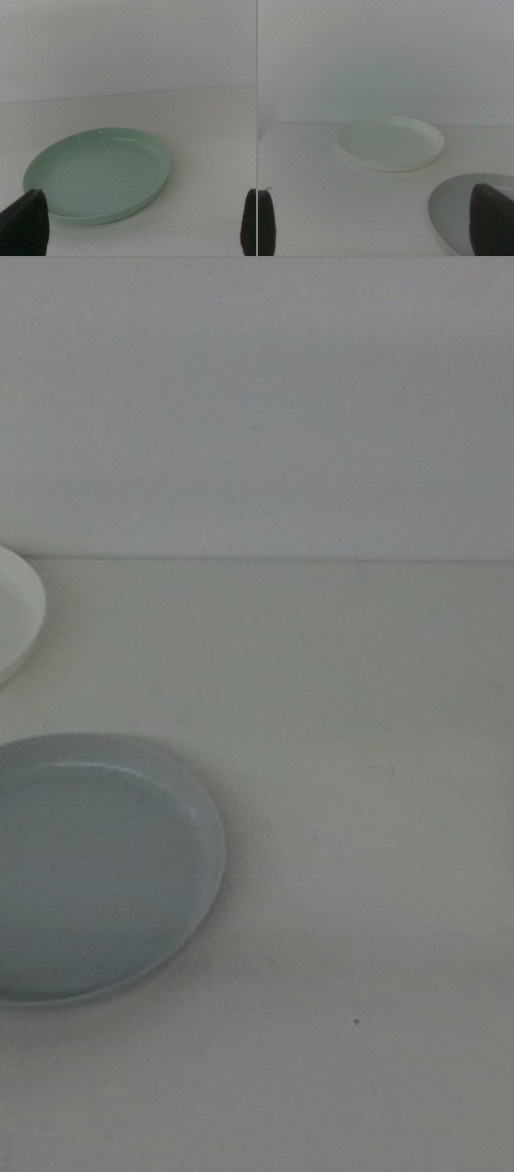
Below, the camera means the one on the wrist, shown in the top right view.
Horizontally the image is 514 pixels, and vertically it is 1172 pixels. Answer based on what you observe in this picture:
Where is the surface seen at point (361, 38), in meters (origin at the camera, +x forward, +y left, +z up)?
(0.574, 0.044, 0.161)

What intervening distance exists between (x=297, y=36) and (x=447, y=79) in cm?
28.6

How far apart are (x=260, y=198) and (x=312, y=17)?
0.506m

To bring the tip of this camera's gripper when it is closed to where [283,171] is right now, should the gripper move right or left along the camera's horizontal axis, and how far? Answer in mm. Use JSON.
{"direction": "left", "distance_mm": 148}

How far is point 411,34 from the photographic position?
57.8 centimetres

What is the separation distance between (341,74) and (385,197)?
0.901 feet

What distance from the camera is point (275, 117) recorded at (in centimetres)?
63.3

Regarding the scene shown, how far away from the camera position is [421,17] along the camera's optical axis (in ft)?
1.860

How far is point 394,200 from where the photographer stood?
1.382 ft

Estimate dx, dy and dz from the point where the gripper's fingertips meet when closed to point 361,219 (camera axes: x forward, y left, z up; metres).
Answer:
(0.265, 0.025, -0.080)

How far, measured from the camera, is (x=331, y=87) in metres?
0.611

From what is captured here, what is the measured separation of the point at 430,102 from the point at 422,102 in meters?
0.015

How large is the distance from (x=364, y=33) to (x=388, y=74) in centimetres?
8.6

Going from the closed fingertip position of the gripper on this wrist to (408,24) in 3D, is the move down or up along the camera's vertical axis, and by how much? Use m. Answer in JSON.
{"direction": "up", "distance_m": 0.211}

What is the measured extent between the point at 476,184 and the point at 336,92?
30.9 cm

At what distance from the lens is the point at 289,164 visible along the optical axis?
0.490 meters

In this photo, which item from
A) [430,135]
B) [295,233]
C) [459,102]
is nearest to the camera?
[295,233]

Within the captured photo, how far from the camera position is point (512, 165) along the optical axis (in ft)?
1.676

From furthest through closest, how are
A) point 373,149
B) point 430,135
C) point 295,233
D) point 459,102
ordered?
point 459,102 > point 430,135 > point 373,149 > point 295,233

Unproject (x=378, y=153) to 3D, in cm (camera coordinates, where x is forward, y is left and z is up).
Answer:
(52.9, 1.4, -4.3)

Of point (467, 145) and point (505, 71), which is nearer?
point (467, 145)

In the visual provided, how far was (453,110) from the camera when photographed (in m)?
0.640

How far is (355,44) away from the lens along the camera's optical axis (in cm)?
57.8

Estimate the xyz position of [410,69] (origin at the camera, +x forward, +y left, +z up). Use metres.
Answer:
(0.605, -0.046, 0.108)

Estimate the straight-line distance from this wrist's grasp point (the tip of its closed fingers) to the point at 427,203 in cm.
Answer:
29.5

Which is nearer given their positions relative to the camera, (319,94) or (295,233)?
(295,233)

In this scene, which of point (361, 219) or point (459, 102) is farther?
point (459, 102)
